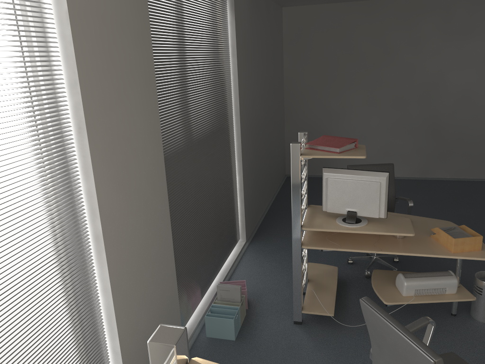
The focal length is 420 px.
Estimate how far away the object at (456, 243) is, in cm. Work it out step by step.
Edge pixels: (431, 237), (482, 239)
Actual span: about 39.9 cm
Apparent span = sqrt((482 - 431)^2 + (239 - 237)^2) = 51 px
Distance from the camera = focal length * actual span / apparent span = 420 * 39.9 / 51 = 328.6 cm
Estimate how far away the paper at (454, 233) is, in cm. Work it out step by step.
Edge pixels: (440, 228), (473, 236)
Actual span: about 26.3 cm
Apparent span = sqrt((473 - 440)^2 + (236 - 228)^2) = 34 px
Distance from the camera = focal length * actual span / apparent span = 420 * 26.3 / 34 = 324.9 cm
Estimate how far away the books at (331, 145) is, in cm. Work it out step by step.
Edge pixels: (309, 141), (357, 147)
Actual span: about 38.4 cm
Apparent span = sqrt((357 - 309)^2 + (147 - 141)^2) = 48 px
Distance from the camera = focal length * actual span / apparent span = 420 * 38.4 / 48 = 336.0 cm
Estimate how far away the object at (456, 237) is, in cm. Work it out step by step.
Edge pixels: (434, 239), (481, 235)
Actual span: about 36.7 cm
Apparent span = sqrt((481 - 434)^2 + (239 - 235)^2) = 47 px
Distance from the camera = focal length * actual span / apparent span = 420 * 36.7 / 47 = 328.0 cm
